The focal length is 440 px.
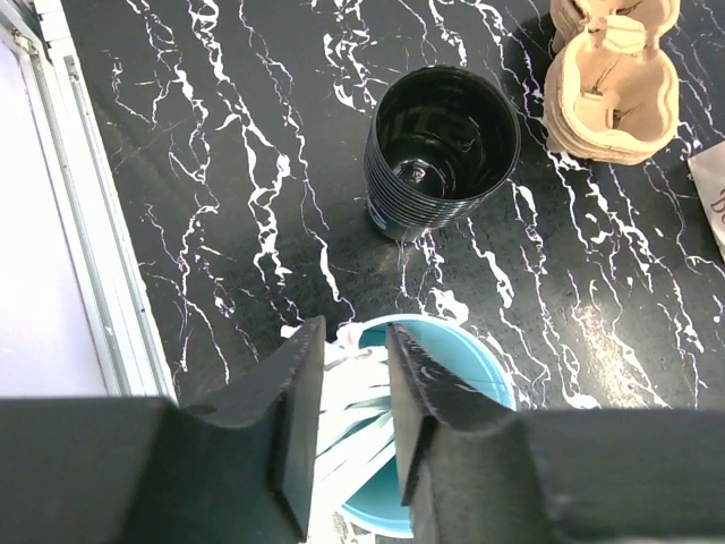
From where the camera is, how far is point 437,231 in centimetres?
39.6

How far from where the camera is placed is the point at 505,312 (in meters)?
0.389

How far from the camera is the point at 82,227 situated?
36.7 centimetres

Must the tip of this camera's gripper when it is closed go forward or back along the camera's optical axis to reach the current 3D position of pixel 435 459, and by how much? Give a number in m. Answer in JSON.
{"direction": "back", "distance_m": 0.088}

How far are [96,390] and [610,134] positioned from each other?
0.458m

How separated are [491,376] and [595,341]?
214mm

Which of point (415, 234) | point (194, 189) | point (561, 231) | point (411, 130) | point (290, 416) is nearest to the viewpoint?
point (290, 416)

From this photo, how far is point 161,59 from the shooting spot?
39.8cm

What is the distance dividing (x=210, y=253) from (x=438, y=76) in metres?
0.228

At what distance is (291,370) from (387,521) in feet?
0.511

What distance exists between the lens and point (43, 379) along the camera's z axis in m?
0.290

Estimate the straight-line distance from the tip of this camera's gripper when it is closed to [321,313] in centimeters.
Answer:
22.6

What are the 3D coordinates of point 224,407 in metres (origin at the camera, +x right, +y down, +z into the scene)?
(-0.024, 0.022, 0.075)

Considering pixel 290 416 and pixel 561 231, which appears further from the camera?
pixel 561 231

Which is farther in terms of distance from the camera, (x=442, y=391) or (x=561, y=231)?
(x=561, y=231)

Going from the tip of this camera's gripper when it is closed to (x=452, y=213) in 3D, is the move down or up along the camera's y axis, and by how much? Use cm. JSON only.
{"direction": "up", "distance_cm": 5.8}

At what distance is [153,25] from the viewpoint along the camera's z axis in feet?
1.322

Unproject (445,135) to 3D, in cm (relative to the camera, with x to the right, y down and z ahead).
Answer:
(5.8, -10.1, 31.6)

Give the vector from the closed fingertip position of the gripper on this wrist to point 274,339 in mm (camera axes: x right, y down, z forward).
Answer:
(-72, 33, 215)

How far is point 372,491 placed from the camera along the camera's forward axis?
0.777 ft

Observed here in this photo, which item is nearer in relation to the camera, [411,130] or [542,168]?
[411,130]

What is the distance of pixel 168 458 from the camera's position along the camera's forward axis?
3.6 centimetres

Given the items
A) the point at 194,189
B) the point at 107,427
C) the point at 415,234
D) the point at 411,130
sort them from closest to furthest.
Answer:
the point at 107,427, the point at 411,130, the point at 415,234, the point at 194,189

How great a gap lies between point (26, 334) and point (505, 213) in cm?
38.4

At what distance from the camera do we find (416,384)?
9.1cm

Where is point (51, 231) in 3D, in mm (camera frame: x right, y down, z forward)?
(-256, -36, 358)

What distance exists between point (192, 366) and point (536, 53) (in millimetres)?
440
